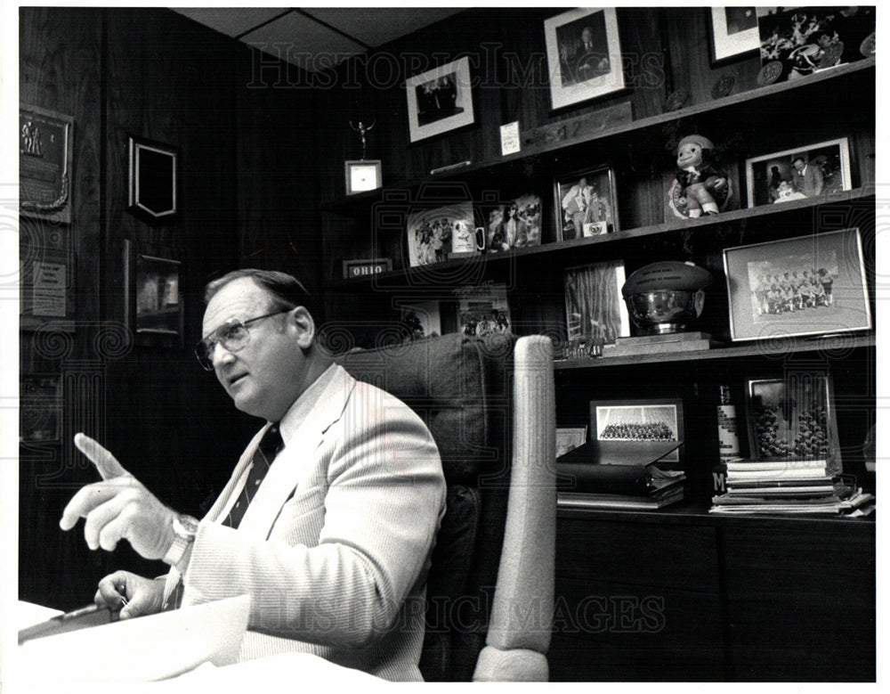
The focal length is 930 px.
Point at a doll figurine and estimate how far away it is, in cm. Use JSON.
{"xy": [698, 180], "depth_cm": 210.8}
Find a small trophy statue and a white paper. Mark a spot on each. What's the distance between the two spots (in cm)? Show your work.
Small trophy statue: pixel (362, 167), depth ≈ 265.5 cm
White paper: pixel (140, 645), depth ≈ 109.7 cm
Difference in the image plane ≈ 87.0 cm
Depth difference = 265.5 − 109.7 = 155.8 cm
Straight-line distance = √(difference in the image plane² + depth difference²) = √(87.0² + 155.8²) = 178.4 cm
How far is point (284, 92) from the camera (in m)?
2.756
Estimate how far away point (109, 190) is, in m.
2.222
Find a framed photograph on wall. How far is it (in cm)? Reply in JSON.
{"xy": [798, 287], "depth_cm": 199.7}
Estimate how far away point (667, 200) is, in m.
2.212
